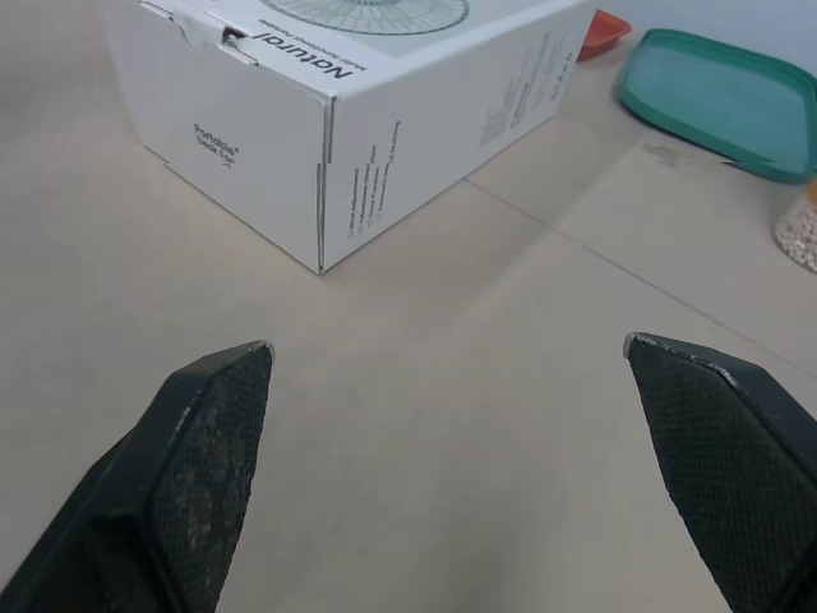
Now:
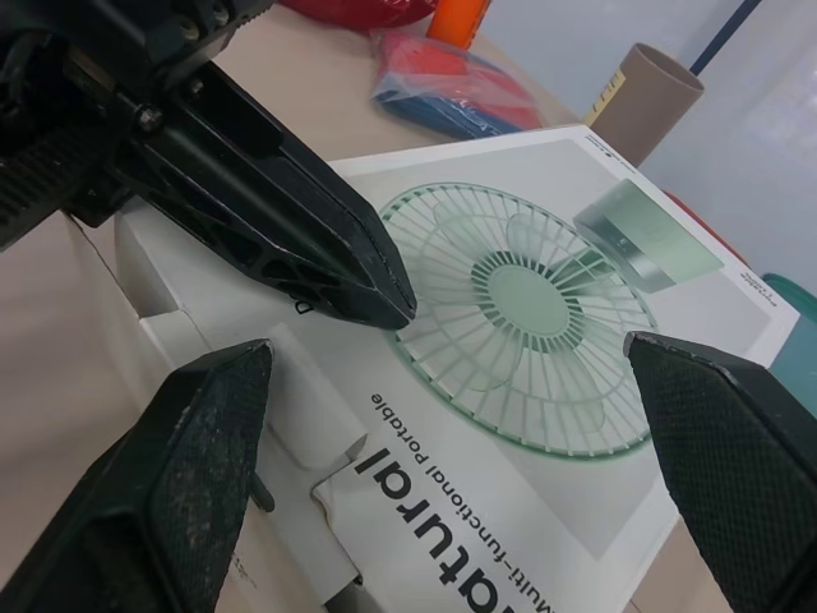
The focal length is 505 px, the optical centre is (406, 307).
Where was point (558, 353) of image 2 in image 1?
[382, 6]
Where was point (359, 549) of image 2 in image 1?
[255, 54]
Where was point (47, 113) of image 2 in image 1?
out of view
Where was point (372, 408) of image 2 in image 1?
[259, 23]
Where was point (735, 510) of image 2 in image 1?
on the gripper
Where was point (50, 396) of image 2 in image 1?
[104, 150]
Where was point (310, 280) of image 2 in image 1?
out of view
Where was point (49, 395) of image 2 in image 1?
[103, 149]
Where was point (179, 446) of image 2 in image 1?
on the gripper
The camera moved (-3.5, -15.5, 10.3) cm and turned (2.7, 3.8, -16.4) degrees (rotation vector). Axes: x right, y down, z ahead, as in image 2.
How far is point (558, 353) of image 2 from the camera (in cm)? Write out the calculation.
Match in image 1: (382, 6)
Lens distortion: small
Without the rotation = (382, 6) rotated by (-2.7, -3.8, 16.4) degrees = (430, 38)
Shift in y = 38 − 353 = -315 px
Pixels from centre = 38 − 307 = -269 px
Depth = (focal length × move down − pixels from centre × move ahead) ÷ shift = (505 × (-15.5) − (-269) × 10.3) ÷ (-315) = (-7827.5 − (-2770.7)) ÷ (-315) = -5056.8 ÷ (-315) = 16.1 cm
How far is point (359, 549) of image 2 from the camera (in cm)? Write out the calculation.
Match in image 1: (255, 54)
Lens distortion: small
Without the rotation = (255, 54) rotated by (-2.7, -3.8, 16.4) degrees = (297, 42)
Shift in y = 42 − 549 = -507 px
Pixels from centre = 42 − 307 = -265 px
Depth = (focal length × move down − pixels from centre × move ahead) ÷ shift = (505 × (-15.5) − (-265) × 10.3) ÷ (-507) = (-7827.5 − (-2729.5)) ÷ (-507) = -5098 ÷ (-507) = 10.1 cm
